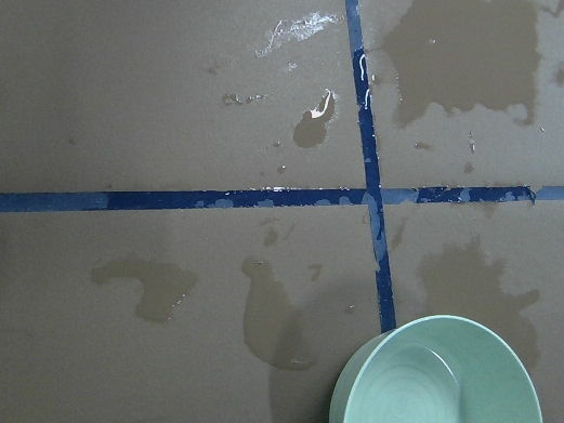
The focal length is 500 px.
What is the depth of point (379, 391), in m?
0.288
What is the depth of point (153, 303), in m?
0.266
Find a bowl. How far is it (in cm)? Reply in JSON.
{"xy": [441, 369], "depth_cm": 30.1}
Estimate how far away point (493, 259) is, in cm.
33.5
